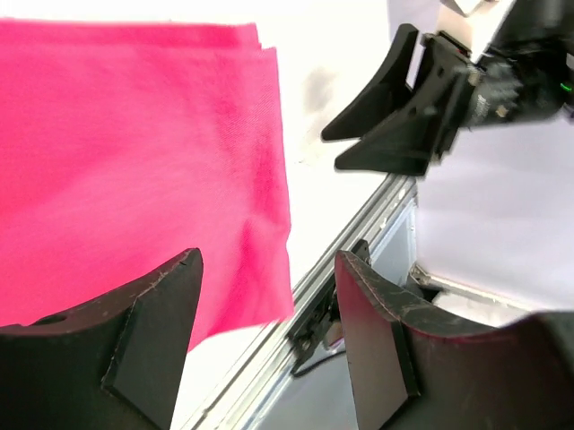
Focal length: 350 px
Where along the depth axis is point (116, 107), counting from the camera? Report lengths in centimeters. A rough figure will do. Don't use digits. Twenty-three centimetres
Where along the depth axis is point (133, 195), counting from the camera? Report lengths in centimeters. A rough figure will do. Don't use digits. Twenty-six centimetres
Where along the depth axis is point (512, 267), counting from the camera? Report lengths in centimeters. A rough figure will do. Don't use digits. Sixty-six centimetres
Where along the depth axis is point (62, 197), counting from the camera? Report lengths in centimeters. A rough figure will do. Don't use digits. Twenty-two centimetres
